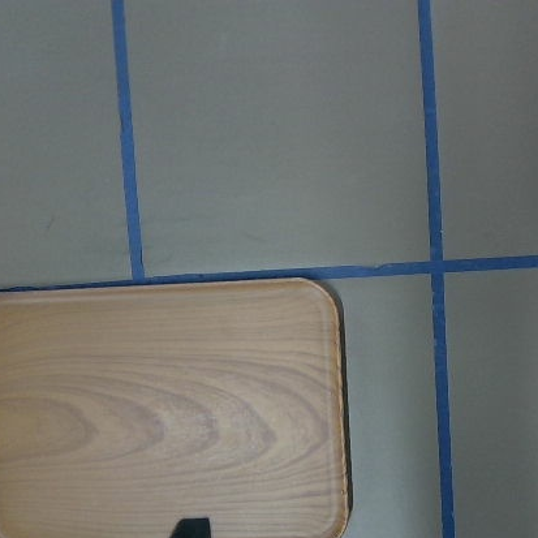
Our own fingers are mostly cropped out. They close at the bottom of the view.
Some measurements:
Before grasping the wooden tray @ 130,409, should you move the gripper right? no
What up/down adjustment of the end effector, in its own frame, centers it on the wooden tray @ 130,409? down: 60 millimetres
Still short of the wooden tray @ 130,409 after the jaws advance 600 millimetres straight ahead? no
